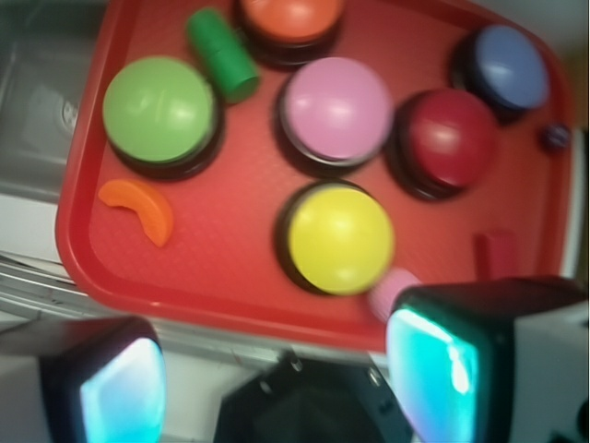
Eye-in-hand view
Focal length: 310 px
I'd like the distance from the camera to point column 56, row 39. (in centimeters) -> ~24.0 centimeters
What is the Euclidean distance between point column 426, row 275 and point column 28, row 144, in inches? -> ~14.2 inches
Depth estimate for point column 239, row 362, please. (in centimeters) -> ~23.8 centimeters
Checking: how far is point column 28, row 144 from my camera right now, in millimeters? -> ~238 millimeters
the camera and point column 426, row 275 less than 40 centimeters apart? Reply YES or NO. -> YES
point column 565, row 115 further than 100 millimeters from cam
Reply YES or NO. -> YES
